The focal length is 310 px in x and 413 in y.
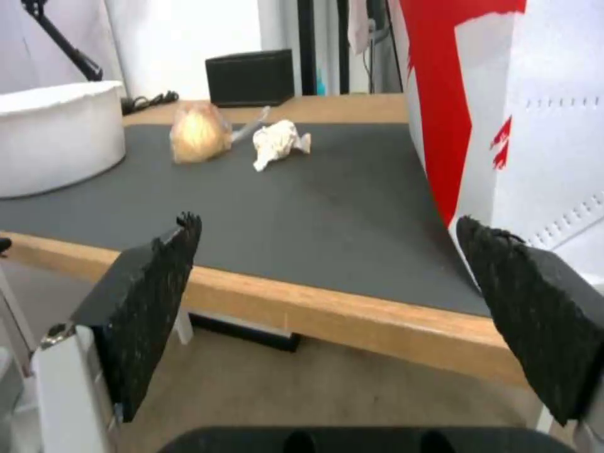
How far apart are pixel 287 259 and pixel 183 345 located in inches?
47.70

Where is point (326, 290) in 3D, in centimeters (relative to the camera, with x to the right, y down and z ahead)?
(1.9, 3.8, 23.8)

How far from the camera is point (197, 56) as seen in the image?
0.94 metres

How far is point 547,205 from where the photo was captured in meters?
0.19

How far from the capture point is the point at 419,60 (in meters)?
0.23

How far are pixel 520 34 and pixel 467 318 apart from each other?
0.13 m

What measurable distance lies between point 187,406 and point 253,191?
3.112ft

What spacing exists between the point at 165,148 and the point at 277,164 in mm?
250

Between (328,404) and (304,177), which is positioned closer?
(304,177)

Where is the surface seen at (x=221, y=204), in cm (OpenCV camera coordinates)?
(-9.7, -1.9, 36.7)

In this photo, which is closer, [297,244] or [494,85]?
[494,85]

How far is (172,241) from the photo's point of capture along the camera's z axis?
101 millimetres

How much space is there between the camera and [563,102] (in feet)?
0.56

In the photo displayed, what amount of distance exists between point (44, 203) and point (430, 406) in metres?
1.10

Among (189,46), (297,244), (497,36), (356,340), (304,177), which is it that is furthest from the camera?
(189,46)

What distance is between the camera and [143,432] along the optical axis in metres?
1.04

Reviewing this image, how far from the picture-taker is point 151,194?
41.3 cm

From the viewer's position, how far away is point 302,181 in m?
0.40

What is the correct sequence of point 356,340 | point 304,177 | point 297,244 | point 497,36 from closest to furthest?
point 497,36 < point 356,340 < point 297,244 < point 304,177

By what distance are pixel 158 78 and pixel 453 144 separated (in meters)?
1.05

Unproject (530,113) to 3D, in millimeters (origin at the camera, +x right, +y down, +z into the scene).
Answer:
(133, -49, 177)

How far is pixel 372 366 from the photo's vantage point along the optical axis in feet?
3.81
